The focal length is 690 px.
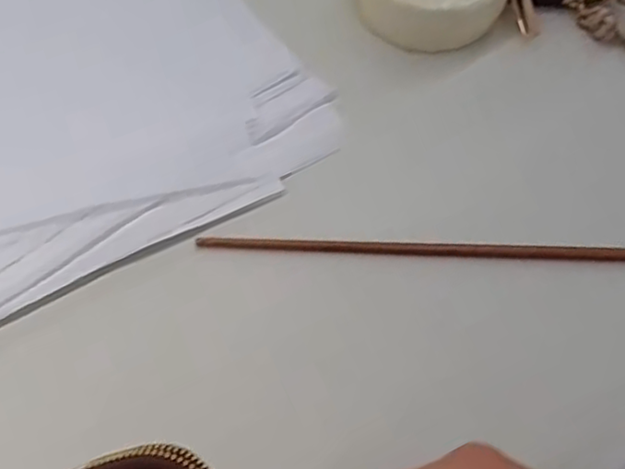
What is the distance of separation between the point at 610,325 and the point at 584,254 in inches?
1.63

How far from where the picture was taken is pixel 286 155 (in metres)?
0.403

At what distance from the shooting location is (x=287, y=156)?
1.324ft

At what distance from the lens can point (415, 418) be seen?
41.3 centimetres

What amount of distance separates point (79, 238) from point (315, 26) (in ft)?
0.718

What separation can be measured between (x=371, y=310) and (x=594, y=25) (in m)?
0.241

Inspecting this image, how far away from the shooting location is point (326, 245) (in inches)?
14.94

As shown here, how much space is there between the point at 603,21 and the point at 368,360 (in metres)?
0.265

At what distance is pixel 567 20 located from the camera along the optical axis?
0.462 meters

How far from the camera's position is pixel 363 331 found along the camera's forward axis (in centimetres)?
40.6

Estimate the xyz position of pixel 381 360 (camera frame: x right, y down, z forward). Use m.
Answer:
(0.040, 0.075, 0.411)

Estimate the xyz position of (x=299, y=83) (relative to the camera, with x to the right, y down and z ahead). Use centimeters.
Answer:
(-0.9, -9.3, 42.3)

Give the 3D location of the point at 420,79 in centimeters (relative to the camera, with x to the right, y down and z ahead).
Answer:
(7.4, -10.7, 48.1)

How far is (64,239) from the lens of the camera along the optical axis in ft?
1.181

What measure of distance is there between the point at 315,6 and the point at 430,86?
0.314 feet

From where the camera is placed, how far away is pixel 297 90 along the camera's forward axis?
420 mm

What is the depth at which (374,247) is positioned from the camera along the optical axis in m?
0.384

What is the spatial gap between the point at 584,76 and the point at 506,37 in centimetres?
5.5
